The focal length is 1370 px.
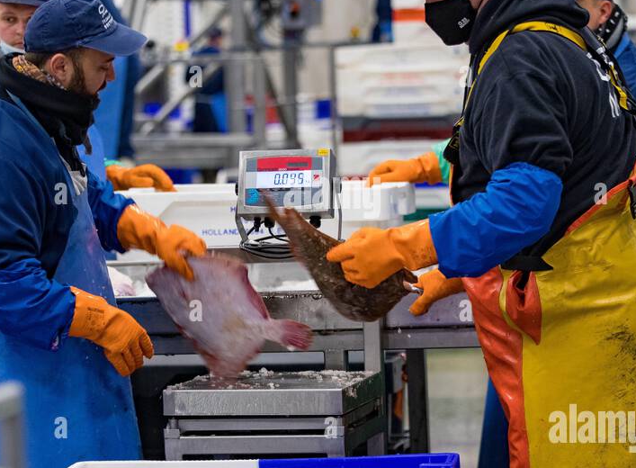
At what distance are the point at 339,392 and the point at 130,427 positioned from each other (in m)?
0.66

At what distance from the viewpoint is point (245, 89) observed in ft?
30.3

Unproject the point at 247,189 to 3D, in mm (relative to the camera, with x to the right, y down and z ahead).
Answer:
(-193, -123, 3786)

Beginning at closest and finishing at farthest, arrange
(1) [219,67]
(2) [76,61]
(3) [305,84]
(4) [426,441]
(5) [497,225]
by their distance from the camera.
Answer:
(5) [497,225] < (2) [76,61] < (4) [426,441] < (1) [219,67] < (3) [305,84]

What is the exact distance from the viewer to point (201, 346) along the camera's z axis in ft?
12.1

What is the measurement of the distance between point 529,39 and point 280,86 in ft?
58.1

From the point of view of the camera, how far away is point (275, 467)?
9.44 ft

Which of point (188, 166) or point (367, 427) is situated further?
point (188, 166)

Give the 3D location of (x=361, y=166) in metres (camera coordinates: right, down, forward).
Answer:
(0.28, -0.45, 9.01)

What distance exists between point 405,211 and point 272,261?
0.64 meters

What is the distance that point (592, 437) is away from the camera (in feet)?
9.83

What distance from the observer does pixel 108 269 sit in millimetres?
4022

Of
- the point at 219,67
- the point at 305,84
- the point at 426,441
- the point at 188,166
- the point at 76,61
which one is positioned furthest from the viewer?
the point at 305,84

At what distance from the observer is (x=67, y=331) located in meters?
3.31

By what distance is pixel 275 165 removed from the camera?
3783mm

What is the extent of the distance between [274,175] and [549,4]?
1.05 m

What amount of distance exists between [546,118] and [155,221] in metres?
1.37

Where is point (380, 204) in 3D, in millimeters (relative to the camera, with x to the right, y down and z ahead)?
(193, -90, 4205)

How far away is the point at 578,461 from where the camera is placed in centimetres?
300

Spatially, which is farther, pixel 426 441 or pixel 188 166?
pixel 188 166

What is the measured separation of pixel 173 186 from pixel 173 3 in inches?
504

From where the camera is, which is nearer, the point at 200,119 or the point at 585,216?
the point at 585,216

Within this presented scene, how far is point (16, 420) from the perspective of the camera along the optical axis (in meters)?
1.69
